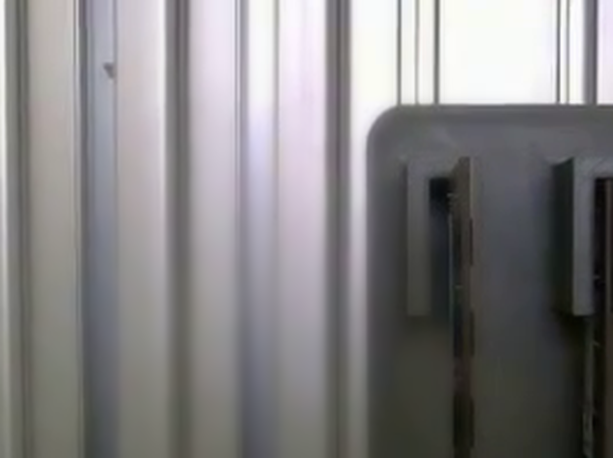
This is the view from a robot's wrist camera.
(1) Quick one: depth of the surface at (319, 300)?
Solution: 225 millimeters
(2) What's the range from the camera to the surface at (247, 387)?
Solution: 227 millimeters
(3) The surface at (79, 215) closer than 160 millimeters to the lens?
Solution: no
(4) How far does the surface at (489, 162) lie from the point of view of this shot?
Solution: 214 millimeters
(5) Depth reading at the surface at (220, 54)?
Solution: 229 millimeters
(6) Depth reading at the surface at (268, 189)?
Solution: 227 millimeters
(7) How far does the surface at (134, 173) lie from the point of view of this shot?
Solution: 230 millimeters
